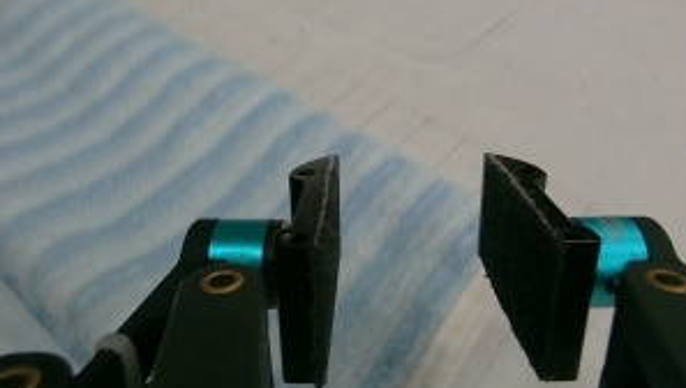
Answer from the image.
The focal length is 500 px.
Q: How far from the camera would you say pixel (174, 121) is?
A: 0.217 m
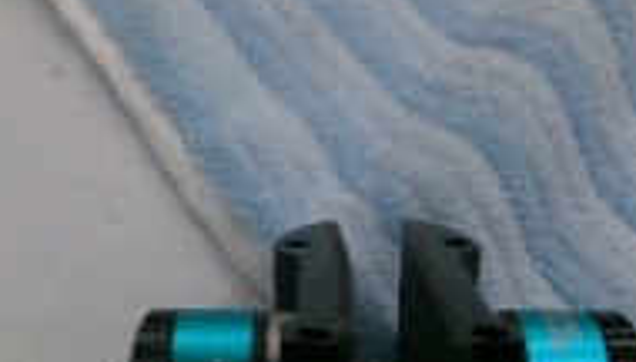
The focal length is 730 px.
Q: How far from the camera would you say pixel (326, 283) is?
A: 0.084 m
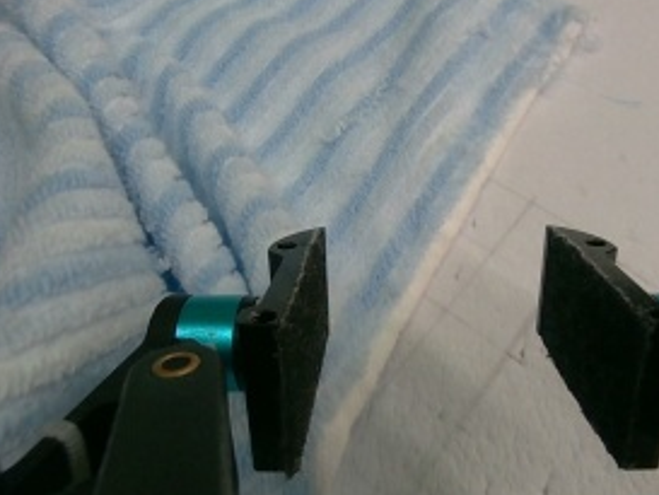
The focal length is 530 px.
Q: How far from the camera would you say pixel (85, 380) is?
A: 0.122 m
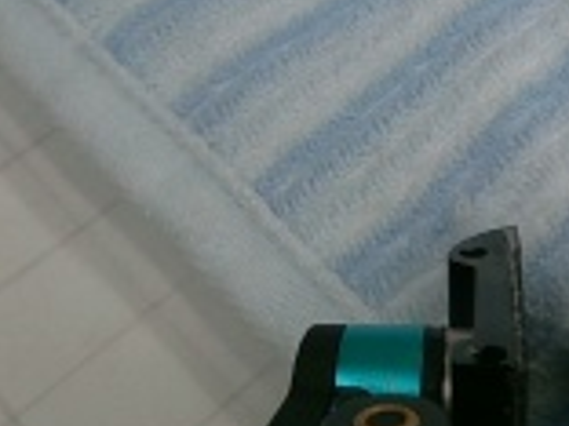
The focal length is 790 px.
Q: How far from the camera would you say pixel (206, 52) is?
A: 0.145 m
